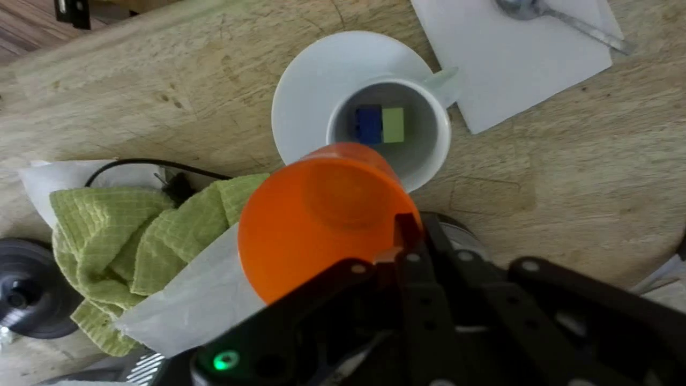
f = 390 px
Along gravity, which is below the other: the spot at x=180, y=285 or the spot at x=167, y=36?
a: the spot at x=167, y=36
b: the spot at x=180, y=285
a: the spot at x=167, y=36

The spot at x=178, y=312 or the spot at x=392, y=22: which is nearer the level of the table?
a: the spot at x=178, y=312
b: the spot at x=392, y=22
b: the spot at x=392, y=22

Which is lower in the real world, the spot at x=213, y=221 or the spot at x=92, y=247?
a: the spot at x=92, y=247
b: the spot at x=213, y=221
b: the spot at x=213, y=221

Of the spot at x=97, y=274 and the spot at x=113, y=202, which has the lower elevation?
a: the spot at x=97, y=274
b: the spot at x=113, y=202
b: the spot at x=113, y=202

